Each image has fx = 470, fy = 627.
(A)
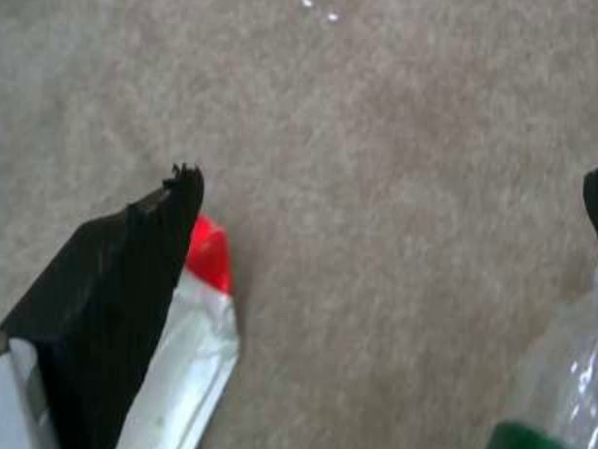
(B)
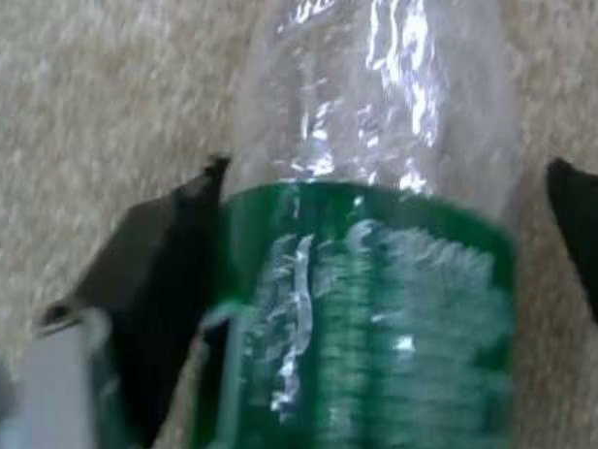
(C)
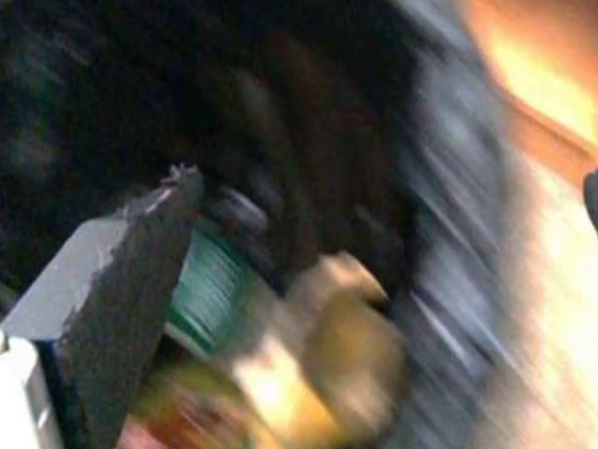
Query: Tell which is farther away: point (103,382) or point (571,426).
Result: point (571,426)
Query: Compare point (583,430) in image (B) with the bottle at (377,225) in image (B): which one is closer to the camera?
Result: the bottle at (377,225) in image (B)
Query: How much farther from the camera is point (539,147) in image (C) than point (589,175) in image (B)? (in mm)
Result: 366 mm
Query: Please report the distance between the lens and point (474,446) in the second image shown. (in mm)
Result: approx. 83 mm
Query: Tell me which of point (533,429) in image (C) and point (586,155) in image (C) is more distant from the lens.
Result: point (586,155) in image (C)
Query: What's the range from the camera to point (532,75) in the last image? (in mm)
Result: approx. 464 mm
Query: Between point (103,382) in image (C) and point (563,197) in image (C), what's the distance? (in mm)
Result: approx. 491 mm
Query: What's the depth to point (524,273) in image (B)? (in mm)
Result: approx. 119 mm
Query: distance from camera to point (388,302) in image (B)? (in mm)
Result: approx. 83 mm
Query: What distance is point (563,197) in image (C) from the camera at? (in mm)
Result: approx. 464 mm
